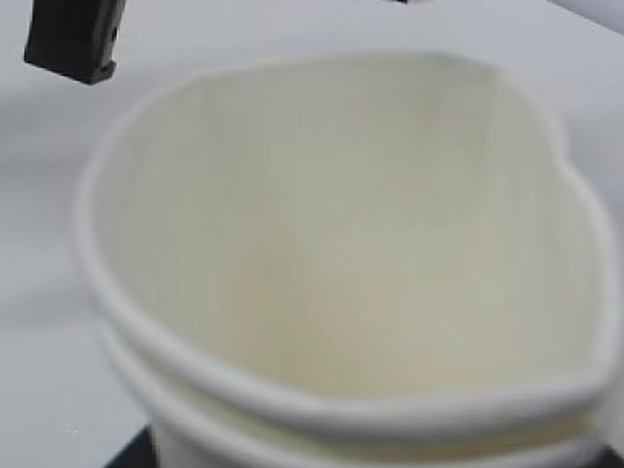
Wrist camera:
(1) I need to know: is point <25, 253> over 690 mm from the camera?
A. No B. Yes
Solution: A
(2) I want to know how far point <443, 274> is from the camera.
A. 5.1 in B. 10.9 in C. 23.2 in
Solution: A
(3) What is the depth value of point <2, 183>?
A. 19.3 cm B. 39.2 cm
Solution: B
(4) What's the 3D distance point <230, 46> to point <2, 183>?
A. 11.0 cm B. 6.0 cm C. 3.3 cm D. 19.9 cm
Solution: D
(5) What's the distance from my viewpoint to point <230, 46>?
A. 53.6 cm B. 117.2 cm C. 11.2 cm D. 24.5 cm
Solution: A
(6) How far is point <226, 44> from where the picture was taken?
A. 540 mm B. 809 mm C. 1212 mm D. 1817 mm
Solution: A
